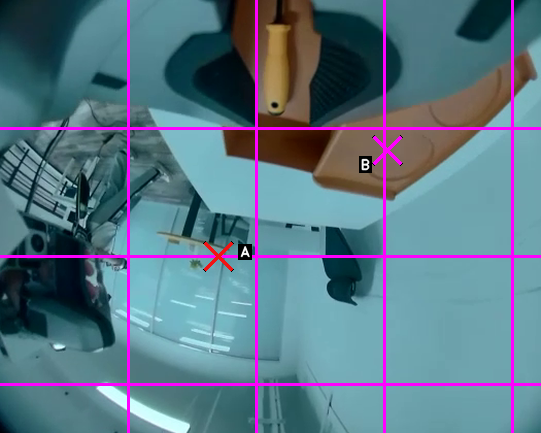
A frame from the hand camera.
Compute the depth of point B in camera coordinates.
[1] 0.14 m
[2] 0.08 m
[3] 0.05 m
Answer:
1
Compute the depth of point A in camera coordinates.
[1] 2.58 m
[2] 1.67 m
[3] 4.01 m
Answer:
1
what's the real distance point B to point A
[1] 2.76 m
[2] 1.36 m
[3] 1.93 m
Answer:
1
